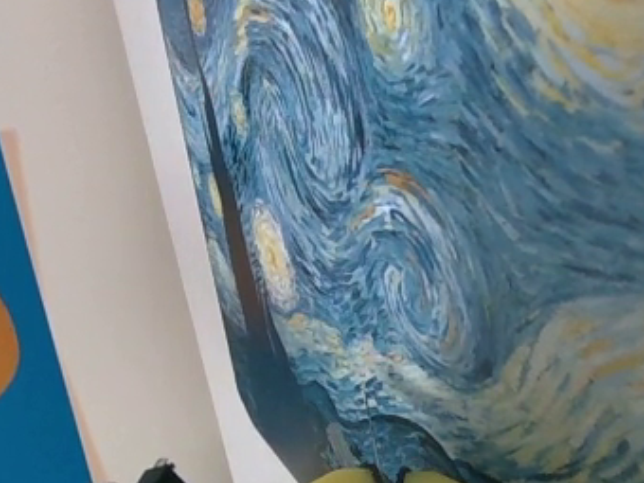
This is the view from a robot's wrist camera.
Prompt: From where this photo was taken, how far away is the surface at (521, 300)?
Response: 7.7 centimeters.

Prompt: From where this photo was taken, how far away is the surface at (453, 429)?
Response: 9.7 centimeters.

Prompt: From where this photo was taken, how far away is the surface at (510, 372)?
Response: 8.2 centimeters.

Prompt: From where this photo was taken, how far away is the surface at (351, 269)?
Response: 11.5 centimeters.

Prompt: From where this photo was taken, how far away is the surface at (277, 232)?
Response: 14.0 centimeters.

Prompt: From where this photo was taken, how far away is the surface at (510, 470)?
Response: 8.6 centimeters.

